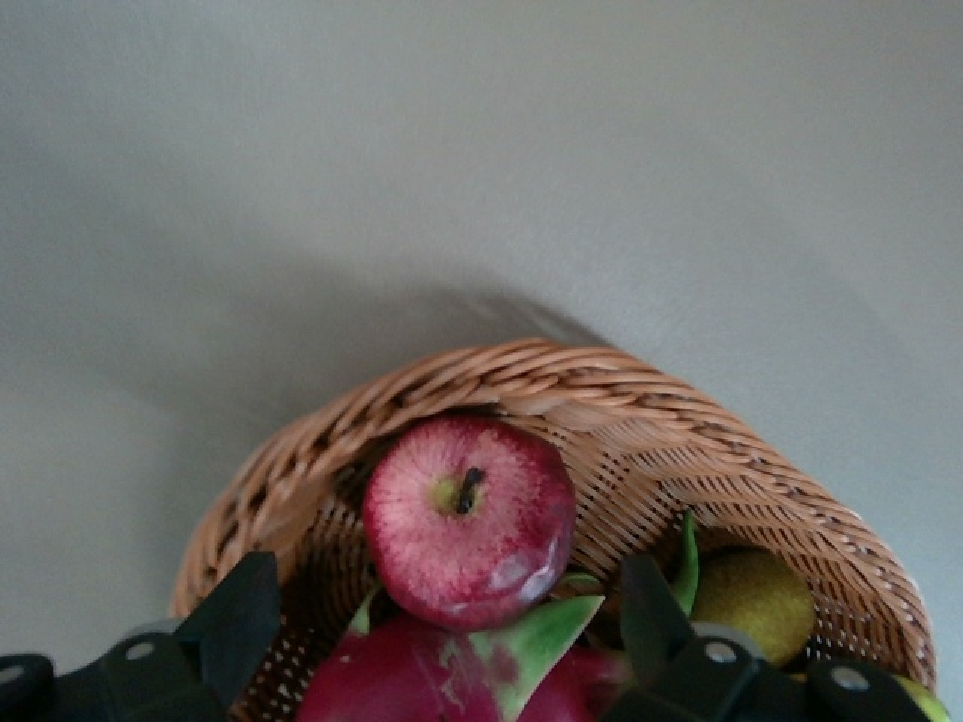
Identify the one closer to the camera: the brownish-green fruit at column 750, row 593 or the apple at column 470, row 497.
apple
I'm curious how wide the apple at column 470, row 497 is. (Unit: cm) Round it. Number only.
7
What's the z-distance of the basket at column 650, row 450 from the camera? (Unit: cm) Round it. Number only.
26
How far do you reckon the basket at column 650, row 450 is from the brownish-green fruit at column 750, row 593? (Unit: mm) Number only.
83
